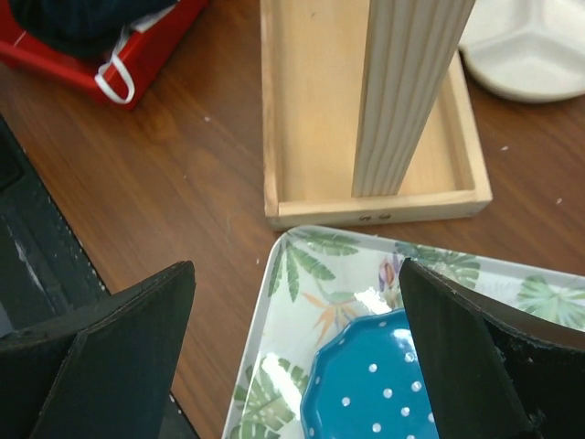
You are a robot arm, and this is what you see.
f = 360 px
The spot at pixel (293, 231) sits 16.2 inches from the camera.
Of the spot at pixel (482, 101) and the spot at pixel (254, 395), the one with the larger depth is the spot at pixel (482, 101).
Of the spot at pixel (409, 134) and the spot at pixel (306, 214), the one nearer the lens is the spot at pixel (409, 134).
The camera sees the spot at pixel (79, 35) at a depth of 17.7 inches.
